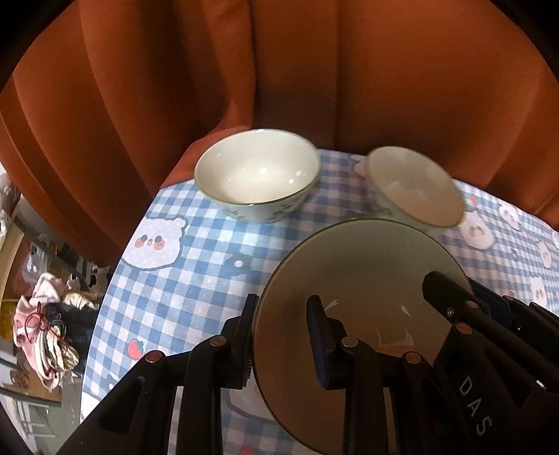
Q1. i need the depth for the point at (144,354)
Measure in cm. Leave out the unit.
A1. 16.6

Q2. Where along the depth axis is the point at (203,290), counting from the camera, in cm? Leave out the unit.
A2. 20.6

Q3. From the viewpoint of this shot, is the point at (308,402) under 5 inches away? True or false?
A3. True.

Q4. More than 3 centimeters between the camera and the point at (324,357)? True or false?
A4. True.

